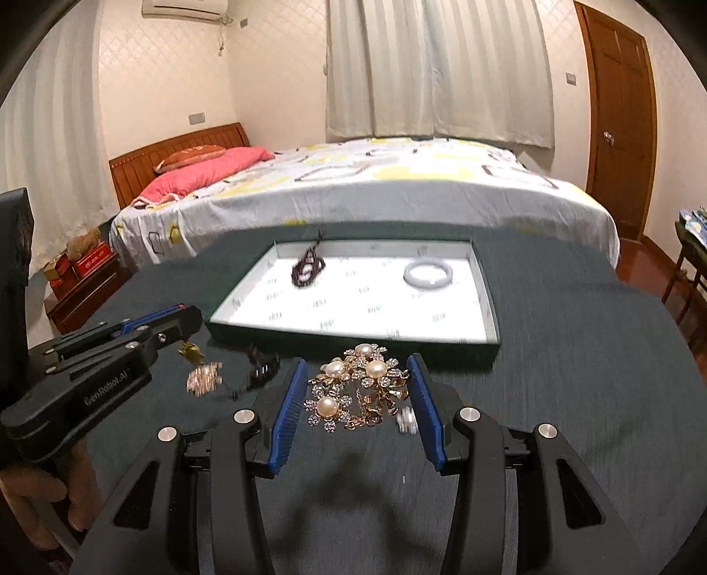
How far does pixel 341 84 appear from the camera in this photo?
1493mm

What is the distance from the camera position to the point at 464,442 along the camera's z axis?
0.212 ft

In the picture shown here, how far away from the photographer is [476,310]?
0.297 meters

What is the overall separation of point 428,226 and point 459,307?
285 millimetres

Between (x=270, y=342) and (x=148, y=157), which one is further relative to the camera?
(x=148, y=157)

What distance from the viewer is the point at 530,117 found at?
124.5cm

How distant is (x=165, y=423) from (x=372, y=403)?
24.5cm

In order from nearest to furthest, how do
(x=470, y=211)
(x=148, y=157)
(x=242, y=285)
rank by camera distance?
1. (x=242, y=285)
2. (x=470, y=211)
3. (x=148, y=157)

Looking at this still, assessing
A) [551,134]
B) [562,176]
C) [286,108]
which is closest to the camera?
[551,134]

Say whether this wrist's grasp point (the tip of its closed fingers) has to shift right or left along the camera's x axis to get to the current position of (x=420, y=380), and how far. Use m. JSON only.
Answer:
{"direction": "right", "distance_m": 0.023}

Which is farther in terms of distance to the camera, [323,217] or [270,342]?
[323,217]

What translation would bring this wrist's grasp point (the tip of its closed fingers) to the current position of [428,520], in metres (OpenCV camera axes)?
(0.048, 0.117, 0.004)

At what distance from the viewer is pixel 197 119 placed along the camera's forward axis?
58.71 inches

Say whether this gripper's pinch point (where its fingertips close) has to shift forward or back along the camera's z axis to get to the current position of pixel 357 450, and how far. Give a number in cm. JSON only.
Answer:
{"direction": "forward", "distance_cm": 5.9}

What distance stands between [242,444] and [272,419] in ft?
0.047

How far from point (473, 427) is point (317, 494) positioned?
0.155 meters

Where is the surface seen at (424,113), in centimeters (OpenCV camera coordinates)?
(45.5, -122.0, 147.5)

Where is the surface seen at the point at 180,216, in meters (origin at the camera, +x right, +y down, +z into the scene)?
(-0.636, -0.289, 0.801)

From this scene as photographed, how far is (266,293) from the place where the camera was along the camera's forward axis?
1.247 feet

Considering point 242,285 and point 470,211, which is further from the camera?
point 470,211

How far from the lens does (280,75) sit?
5.177ft

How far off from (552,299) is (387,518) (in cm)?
32.4

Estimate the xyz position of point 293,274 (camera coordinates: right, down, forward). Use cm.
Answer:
(-9.5, -3.4, 39.7)

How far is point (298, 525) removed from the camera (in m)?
0.138

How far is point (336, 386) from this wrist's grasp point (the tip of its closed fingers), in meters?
0.015

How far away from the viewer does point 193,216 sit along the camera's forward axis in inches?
30.77

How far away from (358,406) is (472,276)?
0.296m
